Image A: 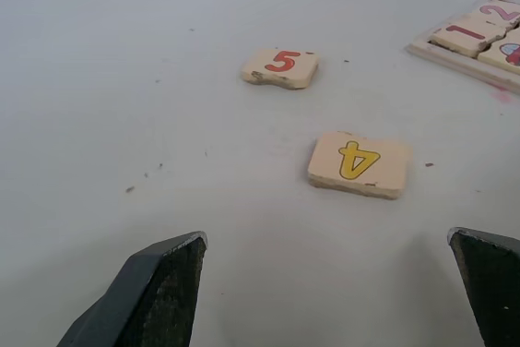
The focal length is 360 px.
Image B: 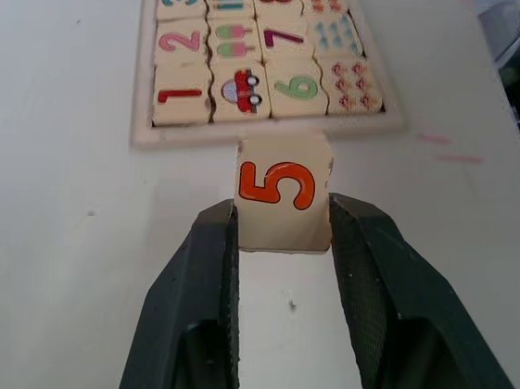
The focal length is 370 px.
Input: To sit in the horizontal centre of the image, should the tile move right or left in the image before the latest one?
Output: Left
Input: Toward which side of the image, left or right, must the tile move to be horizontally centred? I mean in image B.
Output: Right
